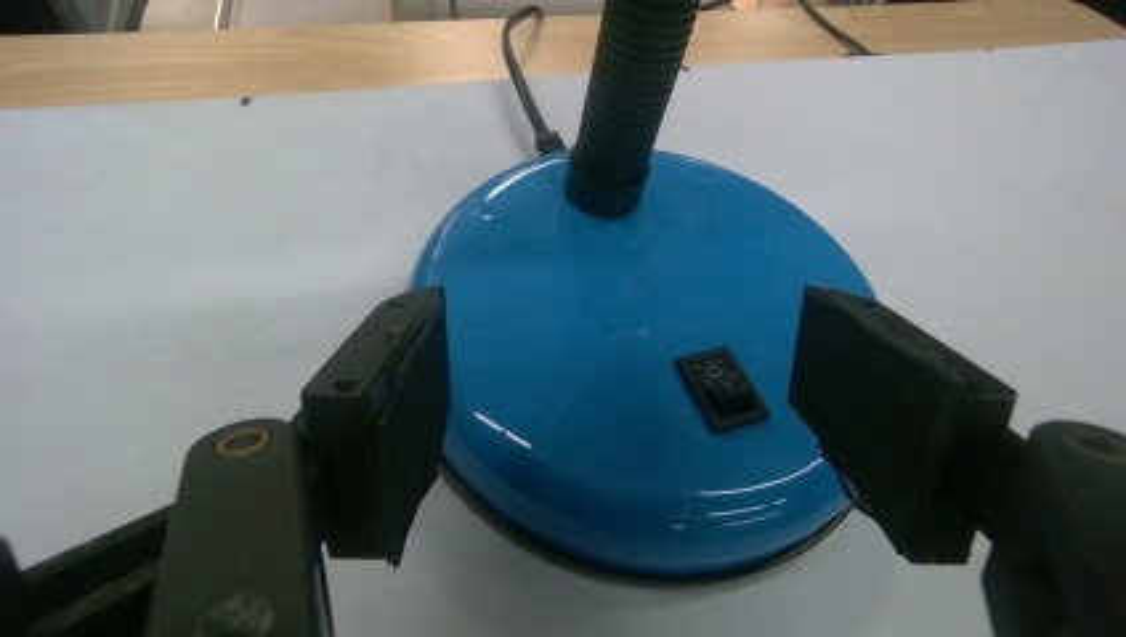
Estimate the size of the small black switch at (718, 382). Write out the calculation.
True size ≈ 1.9 cm
Edges: (702, 354), (742, 423)
Apparent size = √((742 - 702)² + (423 - 354)²) = 80 px
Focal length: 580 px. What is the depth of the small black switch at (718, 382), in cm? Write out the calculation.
Depth = focal length × true size / apparent size = 580 × 1.9 / 80 = 13.8 cm
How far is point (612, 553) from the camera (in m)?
0.13
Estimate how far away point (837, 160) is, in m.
0.25
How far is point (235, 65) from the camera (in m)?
0.28
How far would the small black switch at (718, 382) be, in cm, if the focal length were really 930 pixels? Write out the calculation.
Depth = focal length × true size / apparent size = 930 × 1.9 / 80 = 22.1 cm
